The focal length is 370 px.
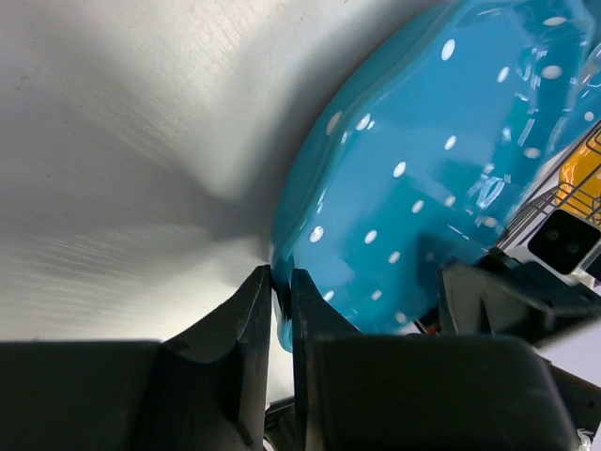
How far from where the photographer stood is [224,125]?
0.108m

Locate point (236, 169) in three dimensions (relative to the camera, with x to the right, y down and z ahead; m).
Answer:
(-0.021, -0.021, 0.125)

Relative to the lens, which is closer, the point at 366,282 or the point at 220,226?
the point at 220,226

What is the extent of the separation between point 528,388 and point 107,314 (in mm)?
142

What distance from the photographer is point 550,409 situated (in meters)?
0.030

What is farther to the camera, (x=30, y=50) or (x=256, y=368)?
(x=256, y=368)

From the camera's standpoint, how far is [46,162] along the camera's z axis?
0.275 ft

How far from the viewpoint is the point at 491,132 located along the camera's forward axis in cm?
18.9

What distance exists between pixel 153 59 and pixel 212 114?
0.023 meters

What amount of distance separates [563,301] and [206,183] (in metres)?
0.229

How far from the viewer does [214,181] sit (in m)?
0.123

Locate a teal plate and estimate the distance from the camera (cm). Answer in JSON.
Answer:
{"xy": [432, 188], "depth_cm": 19.1}

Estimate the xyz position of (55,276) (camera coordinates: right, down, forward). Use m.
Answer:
(-0.073, 0.014, 0.110)

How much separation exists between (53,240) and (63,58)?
0.167ft

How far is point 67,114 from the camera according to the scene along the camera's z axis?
7.9 cm

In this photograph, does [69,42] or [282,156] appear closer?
[69,42]

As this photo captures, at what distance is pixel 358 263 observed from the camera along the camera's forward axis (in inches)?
7.62

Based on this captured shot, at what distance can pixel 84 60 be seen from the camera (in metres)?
0.074
